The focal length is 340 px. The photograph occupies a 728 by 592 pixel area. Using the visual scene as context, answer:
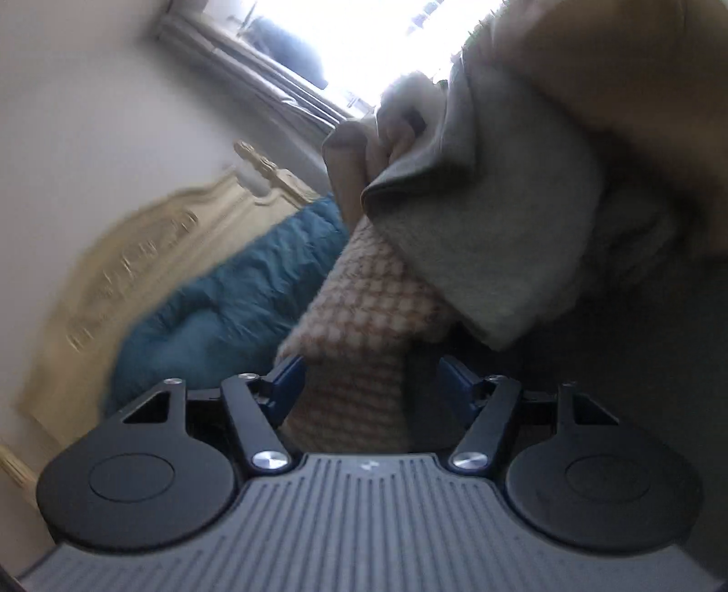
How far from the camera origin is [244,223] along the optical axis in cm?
149.4

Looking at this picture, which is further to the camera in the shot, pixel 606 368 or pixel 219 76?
pixel 219 76

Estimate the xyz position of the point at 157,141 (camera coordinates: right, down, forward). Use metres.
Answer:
(-1.211, -0.846, 1.512)

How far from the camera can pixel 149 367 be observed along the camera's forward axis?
738 mm

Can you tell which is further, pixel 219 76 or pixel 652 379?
pixel 219 76

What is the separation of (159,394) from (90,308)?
126.0cm

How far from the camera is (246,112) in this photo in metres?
1.98

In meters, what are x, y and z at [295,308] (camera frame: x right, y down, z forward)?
(-0.176, 0.043, 0.784)

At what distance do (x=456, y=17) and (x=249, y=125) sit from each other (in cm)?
156.5

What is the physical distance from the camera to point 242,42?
5.922 ft

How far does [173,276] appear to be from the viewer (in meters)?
1.16

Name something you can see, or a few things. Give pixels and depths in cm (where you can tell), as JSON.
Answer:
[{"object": "knit", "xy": [359, 328]}, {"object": "grey garment", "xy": [492, 237], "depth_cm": 19.8}]

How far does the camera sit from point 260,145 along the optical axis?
6.288 feet

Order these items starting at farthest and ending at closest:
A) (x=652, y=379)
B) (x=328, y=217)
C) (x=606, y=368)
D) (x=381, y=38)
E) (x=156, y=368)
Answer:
(x=381, y=38) > (x=328, y=217) > (x=156, y=368) > (x=606, y=368) > (x=652, y=379)

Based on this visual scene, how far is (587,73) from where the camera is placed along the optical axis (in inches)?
5.47

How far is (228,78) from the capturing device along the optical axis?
1.86 meters

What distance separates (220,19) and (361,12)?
1.08 meters

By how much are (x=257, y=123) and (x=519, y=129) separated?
2.24 meters
